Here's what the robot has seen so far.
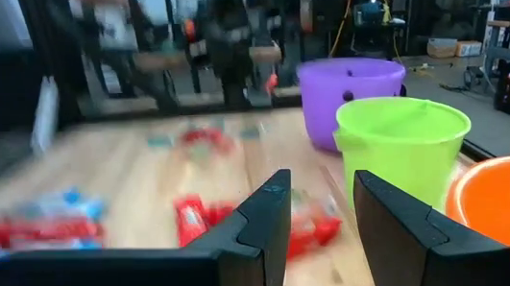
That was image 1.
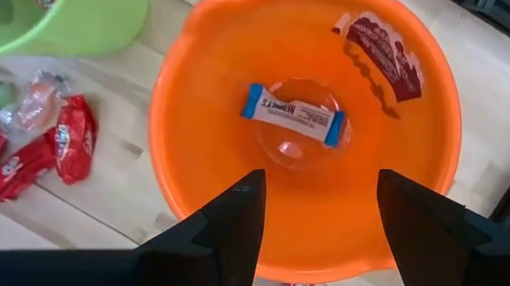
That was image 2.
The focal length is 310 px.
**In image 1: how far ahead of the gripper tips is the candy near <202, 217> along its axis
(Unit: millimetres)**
210

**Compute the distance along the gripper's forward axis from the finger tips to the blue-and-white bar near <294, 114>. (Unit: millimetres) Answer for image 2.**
177

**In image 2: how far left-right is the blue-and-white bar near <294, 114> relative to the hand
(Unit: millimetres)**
16 to the left

